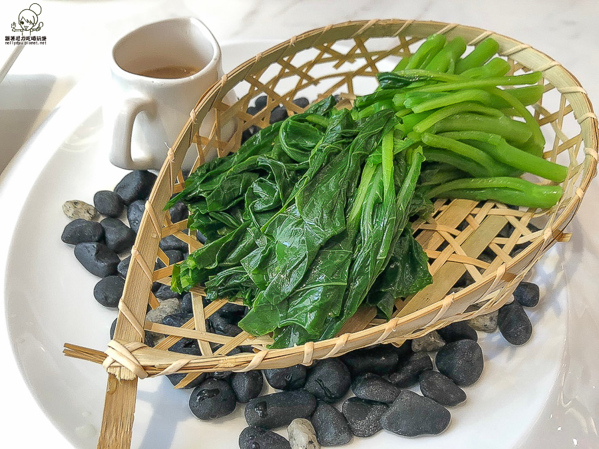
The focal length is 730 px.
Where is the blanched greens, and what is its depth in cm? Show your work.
Pixel: (362, 191)
Edge pixels: (179, 291), (538, 78)
Size in the image = √((538 − 179)² + (291 − 78)²) = 417 px
True size ≈ 19.8 cm
Depth = focal length × true size ÷ size in the image = 730 × 19.8 ÷ 417 = 34.7 cm
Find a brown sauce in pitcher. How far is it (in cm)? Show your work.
Pixel: (171, 72)
Edge pixels: (139, 74), (201, 69)
Size in the image = √((201 − 139)² + (74 − 69)²) = 62 px
True size ≈ 3.5 cm
Depth = focal length × true size ÷ size in the image = 730 × 3.5 ÷ 62 = 41.2 cm
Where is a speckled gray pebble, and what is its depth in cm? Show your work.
Pixel: (415, 416)
Edge pixels: (383, 415), (450, 417)
Size in the image = √((450 − 383)² + (417 − 415)²) = 67 px
True size ≈ 2.9 cm
Depth = focal length × true size ÷ size in the image = 730 × 2.9 ÷ 67 = 31.6 cm
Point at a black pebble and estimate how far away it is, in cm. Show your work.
Pixel: (279, 408)
Edge pixels: (245, 416), (315, 400)
Size in the image = √((315 − 245)² + (416 − 400)²) = 72 px
True size ≈ 3.1 cm
Depth = focal length × true size ÷ size in the image = 730 × 3.1 ÷ 72 = 31.4 cm
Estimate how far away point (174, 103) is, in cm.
37.3
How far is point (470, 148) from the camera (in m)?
0.36
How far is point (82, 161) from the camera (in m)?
0.41
